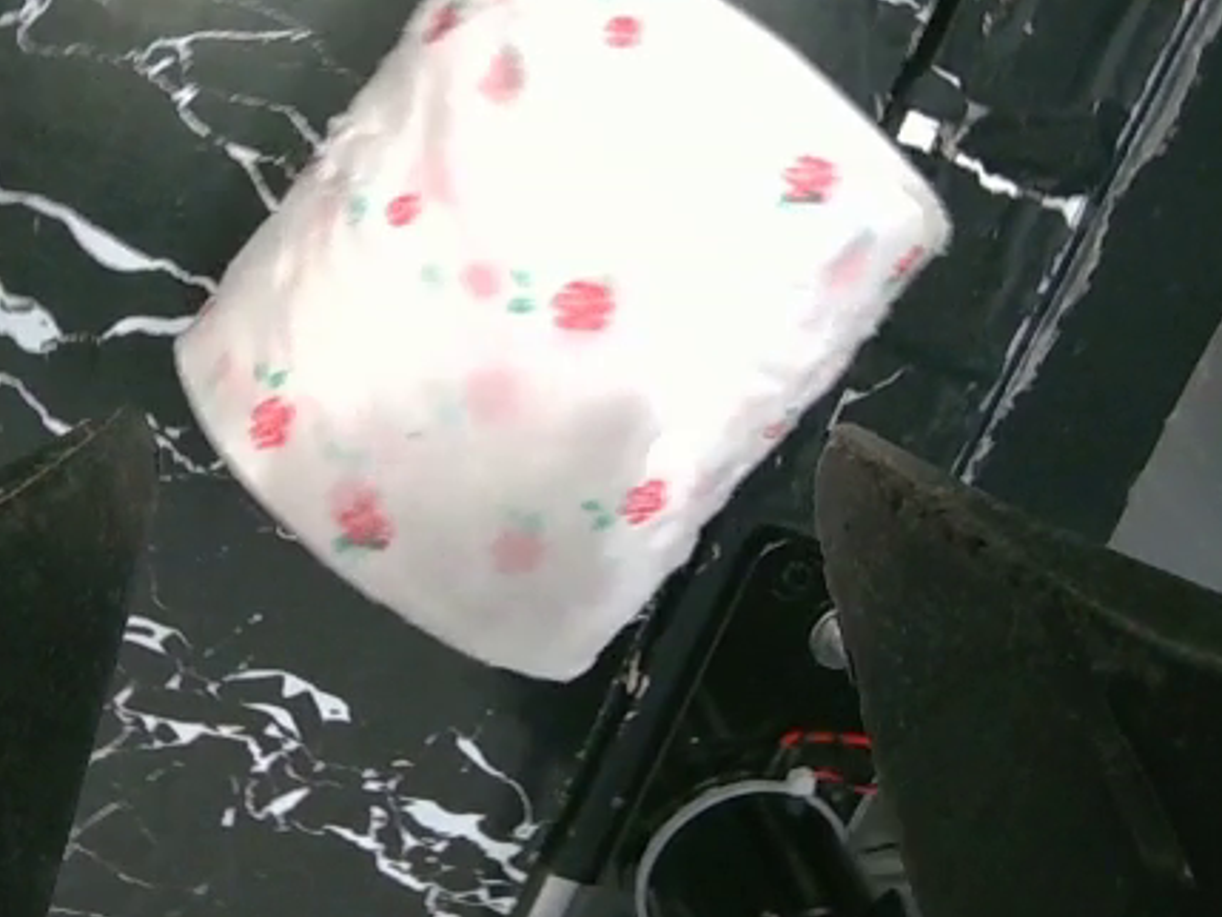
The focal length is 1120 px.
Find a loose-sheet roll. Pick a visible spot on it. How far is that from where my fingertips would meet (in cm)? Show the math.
Where the fingertips would meet: pixel (478, 453), depth ≈ 14.9 cm
Loose-sheet roll: pixel (599, 232), depth ≈ 18.0 cm
Ahead = object depth - fingertip depth = 18.0 - 14.9 = 3.1 cm
Right of the fingertips ≈ 1.9 cm
Down from the fingertips ≈ -3.2 cm
Straight-line distance = sqrt(ahead^2 + right^2 + down^2) = sqrt(3.1^2 + 1.9^2 + (-3.2)^2) = 4.8 cm
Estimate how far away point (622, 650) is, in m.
0.32
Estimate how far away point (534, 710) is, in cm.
31.7
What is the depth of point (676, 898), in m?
0.29
